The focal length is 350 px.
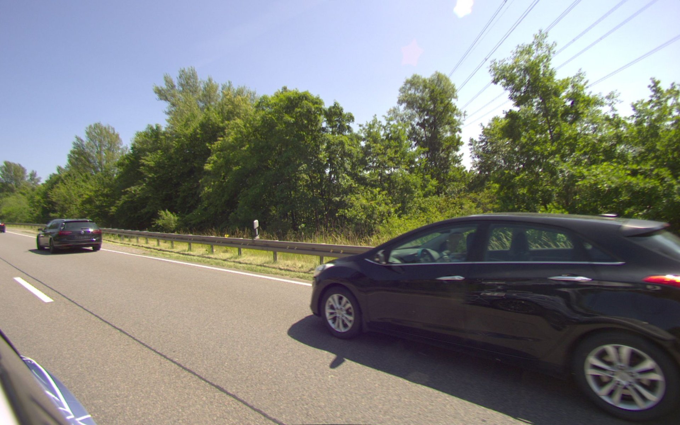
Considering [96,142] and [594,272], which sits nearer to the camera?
[594,272]

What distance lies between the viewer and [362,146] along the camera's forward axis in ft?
68.2

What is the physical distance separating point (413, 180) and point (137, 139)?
29719 millimetres

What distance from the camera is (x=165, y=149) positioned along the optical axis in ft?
111

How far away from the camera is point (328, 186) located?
19186 mm

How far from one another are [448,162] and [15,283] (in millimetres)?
23233

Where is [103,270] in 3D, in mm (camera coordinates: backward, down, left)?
(-10073, 1640, 6604)

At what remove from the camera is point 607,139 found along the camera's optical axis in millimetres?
10626

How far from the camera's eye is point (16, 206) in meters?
76.8

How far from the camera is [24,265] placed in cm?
1143

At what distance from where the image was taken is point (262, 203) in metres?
20.7

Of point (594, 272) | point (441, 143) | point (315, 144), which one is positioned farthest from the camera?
point (441, 143)

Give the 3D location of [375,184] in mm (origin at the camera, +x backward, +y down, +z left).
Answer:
(-19115, -1403, -2221)

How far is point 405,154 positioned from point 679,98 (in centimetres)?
1337

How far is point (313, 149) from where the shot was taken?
65.6ft

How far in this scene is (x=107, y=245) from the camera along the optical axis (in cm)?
1464

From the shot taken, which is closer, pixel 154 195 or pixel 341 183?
pixel 341 183

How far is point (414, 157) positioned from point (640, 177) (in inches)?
543

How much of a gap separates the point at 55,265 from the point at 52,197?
66.5 metres

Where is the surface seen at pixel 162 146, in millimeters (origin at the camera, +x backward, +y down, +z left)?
(-34059, -6086, 16588)

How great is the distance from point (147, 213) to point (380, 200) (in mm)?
24769

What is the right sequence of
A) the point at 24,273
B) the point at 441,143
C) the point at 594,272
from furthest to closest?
1. the point at 441,143
2. the point at 24,273
3. the point at 594,272
